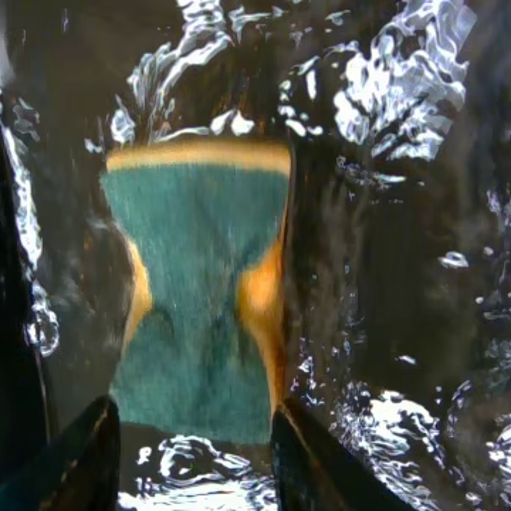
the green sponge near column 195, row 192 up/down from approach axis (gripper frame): up 3.5 cm
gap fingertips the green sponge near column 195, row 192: 5.8 cm
